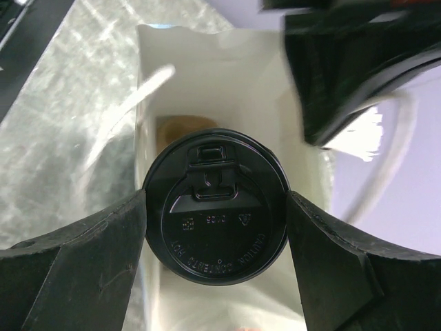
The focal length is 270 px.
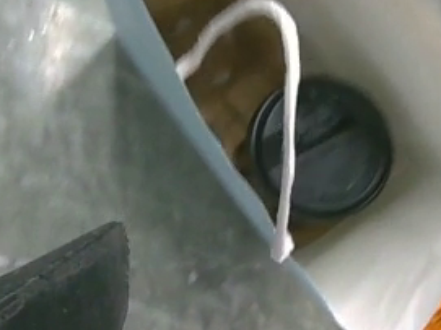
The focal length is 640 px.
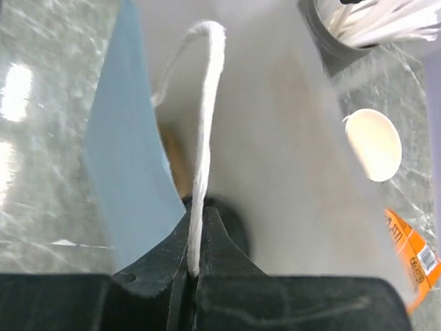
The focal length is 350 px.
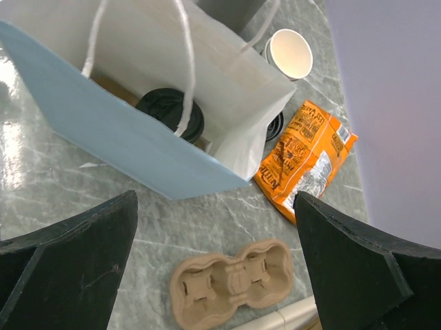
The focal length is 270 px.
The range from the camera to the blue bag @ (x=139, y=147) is 273 millimetres.
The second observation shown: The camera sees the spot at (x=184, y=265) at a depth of 490 millimetres.
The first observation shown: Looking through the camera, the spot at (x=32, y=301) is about 62 millimetres away.
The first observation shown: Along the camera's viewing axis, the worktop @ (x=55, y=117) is 349 millimetres out.
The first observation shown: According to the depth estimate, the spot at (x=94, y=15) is 400 millimetres from the camera.
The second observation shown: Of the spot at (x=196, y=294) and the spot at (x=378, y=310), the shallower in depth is the spot at (x=378, y=310).
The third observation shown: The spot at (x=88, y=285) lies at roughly 33 millimetres from the camera.
